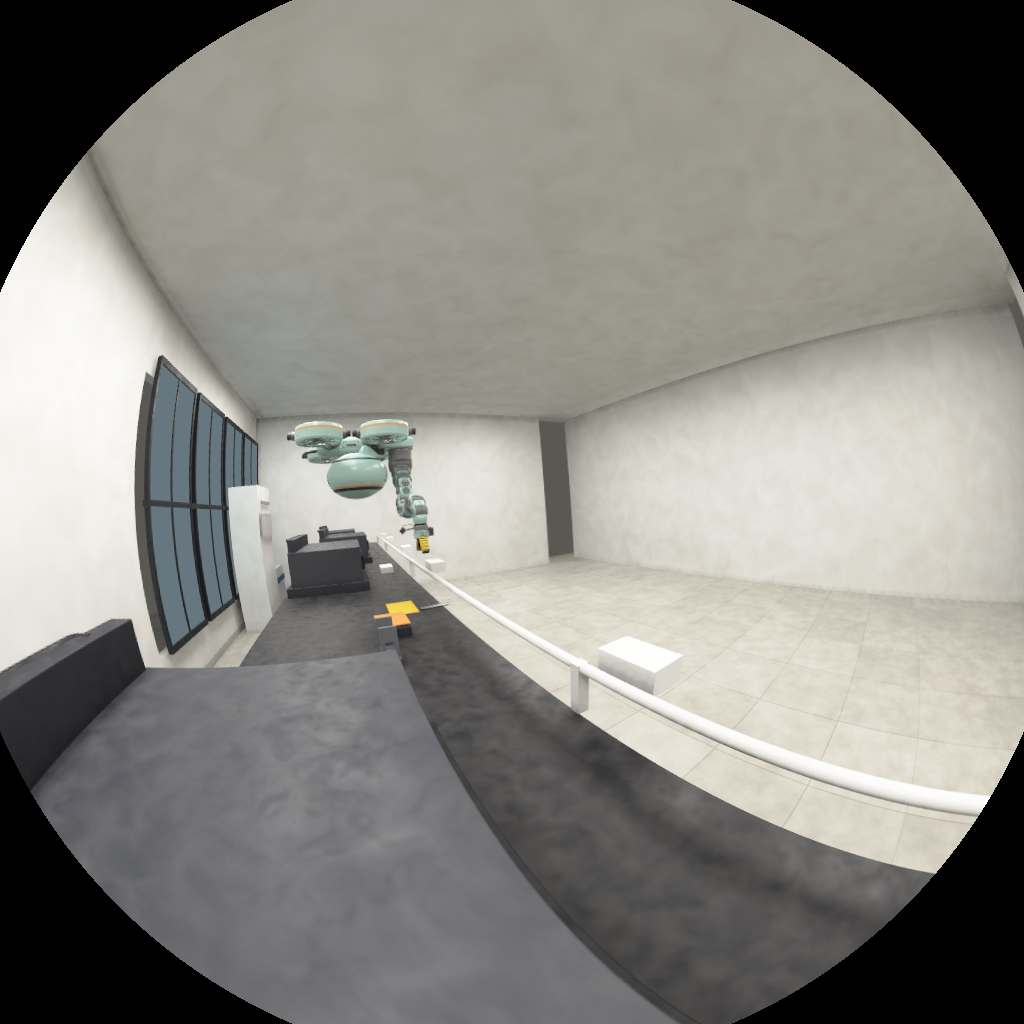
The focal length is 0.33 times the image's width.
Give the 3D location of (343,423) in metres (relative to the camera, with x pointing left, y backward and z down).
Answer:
(3.045, -5.406, -1.599)

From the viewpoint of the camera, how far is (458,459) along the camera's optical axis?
6.441m

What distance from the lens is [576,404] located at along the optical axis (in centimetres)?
636.0

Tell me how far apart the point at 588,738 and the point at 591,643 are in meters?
2.611

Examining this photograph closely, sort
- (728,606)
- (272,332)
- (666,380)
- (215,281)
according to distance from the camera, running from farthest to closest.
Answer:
1. (666,380)
2. (728,606)
3. (272,332)
4. (215,281)

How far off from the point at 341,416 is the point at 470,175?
5071mm

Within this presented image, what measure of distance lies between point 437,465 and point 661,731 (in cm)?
566.9

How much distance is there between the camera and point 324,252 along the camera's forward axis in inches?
62.87

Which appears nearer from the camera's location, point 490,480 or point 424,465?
point 424,465

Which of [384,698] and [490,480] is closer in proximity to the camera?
[384,698]

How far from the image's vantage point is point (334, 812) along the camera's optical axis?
0.140m

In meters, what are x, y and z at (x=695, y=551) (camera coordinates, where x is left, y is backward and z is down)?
(-3.003, -4.912, 0.646)

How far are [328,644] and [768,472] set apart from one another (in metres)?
5.084

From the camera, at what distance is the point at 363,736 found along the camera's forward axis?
236mm

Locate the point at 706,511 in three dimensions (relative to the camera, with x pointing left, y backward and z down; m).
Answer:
(-3.064, -4.686, -0.008)

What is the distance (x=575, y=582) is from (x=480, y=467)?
2.934m

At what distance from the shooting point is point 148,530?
1.419 meters

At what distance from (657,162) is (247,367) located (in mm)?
4387

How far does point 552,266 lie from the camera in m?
2.168

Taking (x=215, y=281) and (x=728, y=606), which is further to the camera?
(x=728, y=606)

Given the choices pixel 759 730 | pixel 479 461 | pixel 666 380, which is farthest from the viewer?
pixel 479 461

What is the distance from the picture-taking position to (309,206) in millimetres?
1135

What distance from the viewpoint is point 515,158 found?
1087mm
